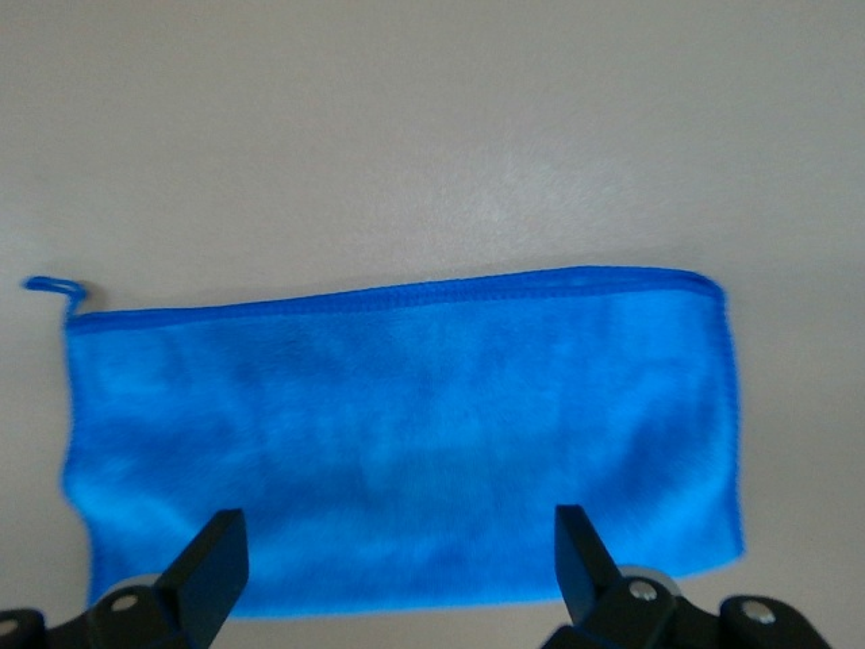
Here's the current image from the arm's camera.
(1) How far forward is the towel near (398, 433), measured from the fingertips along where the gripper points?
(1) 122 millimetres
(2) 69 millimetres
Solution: 2
